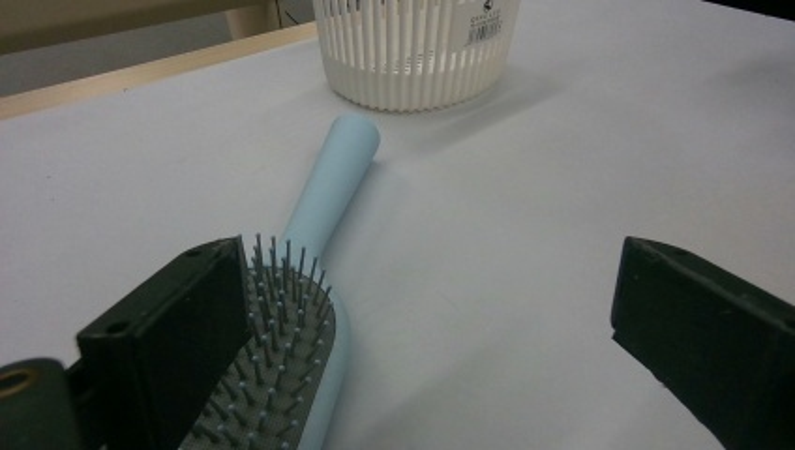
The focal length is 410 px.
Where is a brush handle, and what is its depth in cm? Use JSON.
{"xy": [351, 143], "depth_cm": 23.3}
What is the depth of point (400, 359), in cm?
16.2
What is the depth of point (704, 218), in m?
0.225
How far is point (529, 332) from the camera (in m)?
0.172
